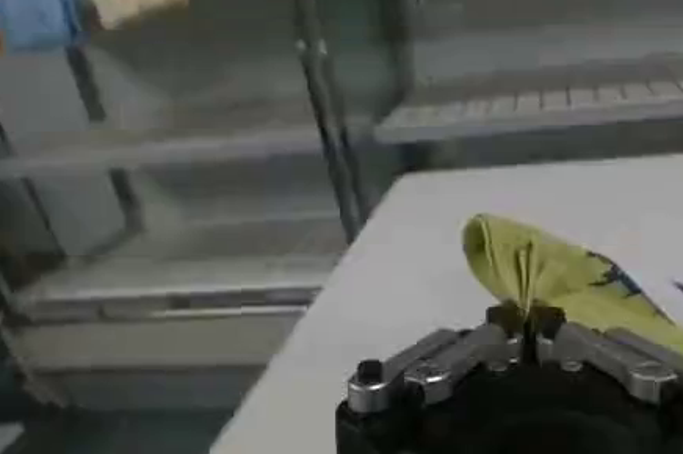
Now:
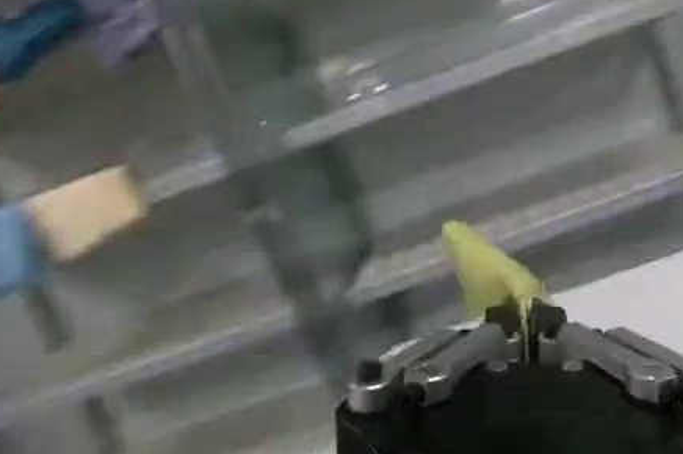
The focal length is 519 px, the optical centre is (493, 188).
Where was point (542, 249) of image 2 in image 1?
[577, 142]
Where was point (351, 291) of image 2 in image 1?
[380, 128]
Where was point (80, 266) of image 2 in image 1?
[121, 48]
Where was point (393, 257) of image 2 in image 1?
[425, 108]
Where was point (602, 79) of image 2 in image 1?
out of view
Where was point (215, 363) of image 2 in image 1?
[237, 173]
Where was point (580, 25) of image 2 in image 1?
out of view
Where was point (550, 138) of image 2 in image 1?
[617, 27]
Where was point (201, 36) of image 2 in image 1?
out of view
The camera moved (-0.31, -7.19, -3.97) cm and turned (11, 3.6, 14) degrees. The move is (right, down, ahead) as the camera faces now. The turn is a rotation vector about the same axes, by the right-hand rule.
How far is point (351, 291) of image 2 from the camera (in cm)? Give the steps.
In image 1: (380, 128)
Lens distortion: small
Without the rotation = (380, 128) rotated by (-11, -3.6, -14) degrees = (346, 261)
Parallax in y = 261 - 291 = -30 px
Pixels from centre = 261 - 188 = 73 px
Depth = (focal length × move down - pixels from centre × move ahead) / parallax = (519 × (-7.19) - 73 × (-3.97)) / (-30) = (-3731.61 - (-289.81)) / (-30) = -3441.8 / (-30) = 114.7 cm
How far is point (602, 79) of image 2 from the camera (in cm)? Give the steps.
In image 1: out of view, so can't triangulate
Estimated depth ≈ 141.2 cm
